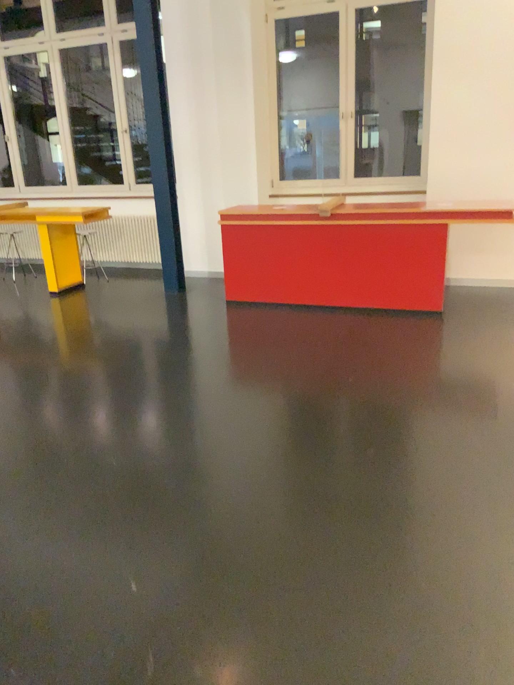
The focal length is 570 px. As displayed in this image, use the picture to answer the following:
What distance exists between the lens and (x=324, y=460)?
2.71 meters

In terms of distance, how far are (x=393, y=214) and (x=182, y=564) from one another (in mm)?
3520

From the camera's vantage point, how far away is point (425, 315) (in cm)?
484

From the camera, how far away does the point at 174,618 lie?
1.84m

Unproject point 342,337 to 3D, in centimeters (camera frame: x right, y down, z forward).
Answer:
(67, 2, 438)

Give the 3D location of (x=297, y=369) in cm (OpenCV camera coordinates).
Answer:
(28, 23, 381)

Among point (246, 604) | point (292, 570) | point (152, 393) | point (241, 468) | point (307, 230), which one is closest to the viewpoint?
point (246, 604)

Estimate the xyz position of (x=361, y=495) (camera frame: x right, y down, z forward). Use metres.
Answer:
(0.45, 0.69, 2.43)

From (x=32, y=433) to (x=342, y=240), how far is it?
3023 mm

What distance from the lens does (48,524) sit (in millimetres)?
2348

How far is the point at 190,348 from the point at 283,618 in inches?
105

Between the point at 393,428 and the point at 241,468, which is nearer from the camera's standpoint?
the point at 241,468

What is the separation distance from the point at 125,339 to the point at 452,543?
10.1 feet

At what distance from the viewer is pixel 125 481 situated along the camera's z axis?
2617 millimetres

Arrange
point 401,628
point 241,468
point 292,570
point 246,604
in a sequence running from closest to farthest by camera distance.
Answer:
point 401,628
point 246,604
point 292,570
point 241,468

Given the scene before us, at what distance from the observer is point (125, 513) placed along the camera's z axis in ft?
7.84

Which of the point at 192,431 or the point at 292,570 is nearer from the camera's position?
the point at 292,570

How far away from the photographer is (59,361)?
415cm

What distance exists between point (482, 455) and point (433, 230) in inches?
96.5

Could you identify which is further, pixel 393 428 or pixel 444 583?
pixel 393 428

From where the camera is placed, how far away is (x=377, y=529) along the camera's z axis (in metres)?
2.21

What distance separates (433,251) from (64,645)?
395 cm

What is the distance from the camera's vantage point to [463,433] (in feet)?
9.50
